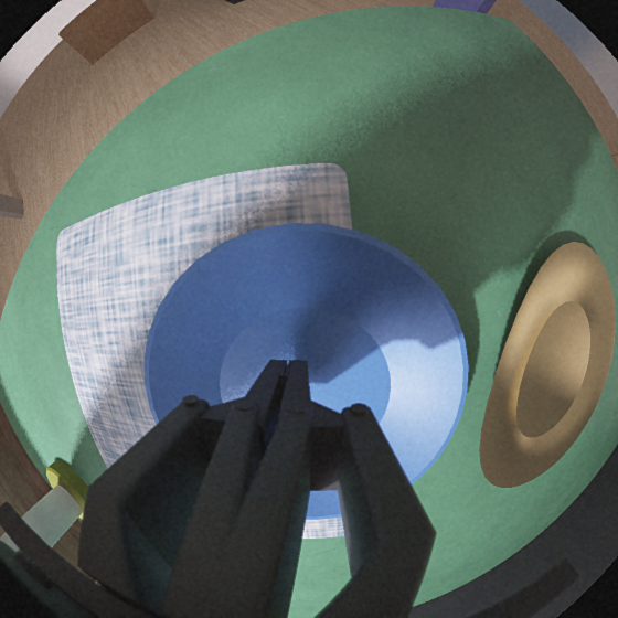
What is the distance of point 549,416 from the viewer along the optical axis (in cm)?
11.8

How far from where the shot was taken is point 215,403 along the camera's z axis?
114mm

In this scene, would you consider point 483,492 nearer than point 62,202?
No

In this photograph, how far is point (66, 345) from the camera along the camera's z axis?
4.69 inches

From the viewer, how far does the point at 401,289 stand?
0.315 feet

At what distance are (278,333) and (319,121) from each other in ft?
0.368

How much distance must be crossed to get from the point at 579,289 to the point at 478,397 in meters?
0.122

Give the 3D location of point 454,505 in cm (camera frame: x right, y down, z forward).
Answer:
(11.9, 16.2, 13.1)

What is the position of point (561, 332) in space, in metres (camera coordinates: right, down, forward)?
(0.183, 0.017, 0.111)

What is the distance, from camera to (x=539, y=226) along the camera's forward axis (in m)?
0.107

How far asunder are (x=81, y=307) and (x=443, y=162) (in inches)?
9.50

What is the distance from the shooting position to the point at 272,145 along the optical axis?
10.6 centimetres

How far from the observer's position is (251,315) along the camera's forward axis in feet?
0.358

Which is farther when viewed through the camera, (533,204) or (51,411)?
(51,411)

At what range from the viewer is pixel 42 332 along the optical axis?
0.119m

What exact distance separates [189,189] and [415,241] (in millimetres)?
119

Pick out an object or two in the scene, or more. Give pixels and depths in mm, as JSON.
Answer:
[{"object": "plate", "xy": [320, 318], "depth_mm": 111}]

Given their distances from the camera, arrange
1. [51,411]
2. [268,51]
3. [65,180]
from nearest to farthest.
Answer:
[268,51], [51,411], [65,180]
